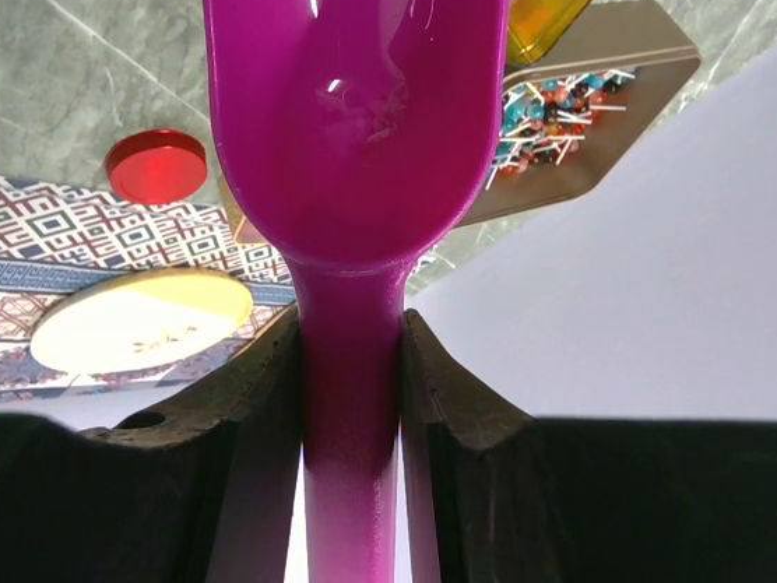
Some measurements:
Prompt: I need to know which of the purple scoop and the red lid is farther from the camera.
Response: The red lid, it's more distant.

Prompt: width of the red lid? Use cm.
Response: 6.1 cm wide.

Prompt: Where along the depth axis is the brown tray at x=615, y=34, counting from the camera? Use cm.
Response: 37.7 cm.

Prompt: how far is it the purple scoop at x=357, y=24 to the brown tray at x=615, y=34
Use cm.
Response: roughly 33.5 cm

